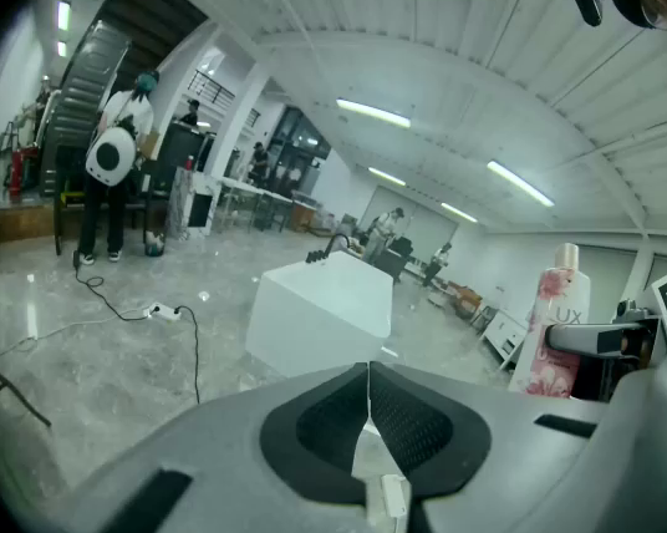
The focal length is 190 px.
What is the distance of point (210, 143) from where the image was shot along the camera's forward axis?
2.608m

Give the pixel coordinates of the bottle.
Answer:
[558, 300]

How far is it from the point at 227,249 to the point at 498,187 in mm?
4809

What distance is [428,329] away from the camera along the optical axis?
2603 millimetres

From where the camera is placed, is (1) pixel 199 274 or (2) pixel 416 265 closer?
(1) pixel 199 274

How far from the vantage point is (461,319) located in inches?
146.53

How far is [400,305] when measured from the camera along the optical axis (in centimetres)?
309.6

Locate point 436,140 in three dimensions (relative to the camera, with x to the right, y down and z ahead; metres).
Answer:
(1.703, -2.229, 2.613)

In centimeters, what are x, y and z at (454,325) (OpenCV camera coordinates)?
(240.4, 119.7, 319.3)

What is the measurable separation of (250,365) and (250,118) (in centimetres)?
917.3

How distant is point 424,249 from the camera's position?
503.0 centimetres

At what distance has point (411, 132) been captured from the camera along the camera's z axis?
2.799 meters

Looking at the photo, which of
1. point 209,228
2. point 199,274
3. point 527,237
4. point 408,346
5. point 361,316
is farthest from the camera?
point 527,237

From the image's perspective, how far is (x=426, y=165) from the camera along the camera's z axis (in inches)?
144.95

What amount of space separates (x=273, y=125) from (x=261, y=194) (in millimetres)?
4876

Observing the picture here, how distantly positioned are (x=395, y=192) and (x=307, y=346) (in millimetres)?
5250

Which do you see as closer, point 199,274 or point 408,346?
point 199,274

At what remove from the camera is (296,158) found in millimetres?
5777
